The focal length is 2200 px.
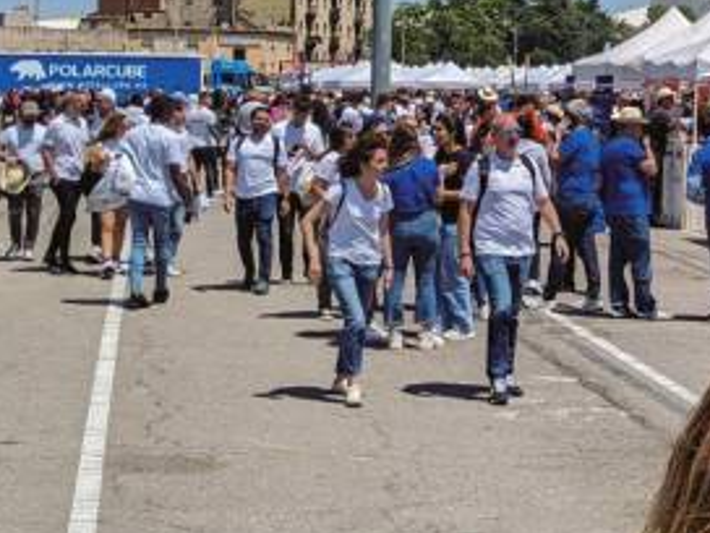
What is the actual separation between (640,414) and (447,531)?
159 inches

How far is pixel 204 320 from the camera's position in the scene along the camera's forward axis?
19035 mm

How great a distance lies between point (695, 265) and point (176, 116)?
762 centimetres

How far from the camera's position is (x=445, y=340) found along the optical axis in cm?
1787

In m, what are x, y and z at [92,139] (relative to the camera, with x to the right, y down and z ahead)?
(-2.84, -1.38, 24.73)

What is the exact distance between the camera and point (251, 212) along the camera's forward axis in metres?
21.2

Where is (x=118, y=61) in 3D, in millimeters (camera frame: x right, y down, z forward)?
(-7407, -6495, 71686)

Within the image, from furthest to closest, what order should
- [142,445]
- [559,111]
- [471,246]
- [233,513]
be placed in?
[559,111]
[471,246]
[142,445]
[233,513]

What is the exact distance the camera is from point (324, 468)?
11.9 metres

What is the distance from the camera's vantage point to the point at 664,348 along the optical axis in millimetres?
17382

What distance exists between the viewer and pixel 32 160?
2459 cm

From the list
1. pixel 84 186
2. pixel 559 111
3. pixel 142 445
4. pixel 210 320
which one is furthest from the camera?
pixel 559 111

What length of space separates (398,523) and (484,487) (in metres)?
1.08

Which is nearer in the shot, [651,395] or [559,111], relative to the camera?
[651,395]

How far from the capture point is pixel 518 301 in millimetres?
14500

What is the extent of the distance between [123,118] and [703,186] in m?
6.18

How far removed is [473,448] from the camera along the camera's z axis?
12568 millimetres

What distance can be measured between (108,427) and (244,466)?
1.59 metres

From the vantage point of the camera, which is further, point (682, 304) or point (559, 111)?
point (559, 111)

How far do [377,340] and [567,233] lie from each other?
3.19m

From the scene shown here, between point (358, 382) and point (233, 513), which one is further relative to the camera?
point (358, 382)

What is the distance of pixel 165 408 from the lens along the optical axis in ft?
46.0

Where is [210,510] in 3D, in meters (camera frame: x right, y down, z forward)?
(-0.69, 1.17, 10.74)
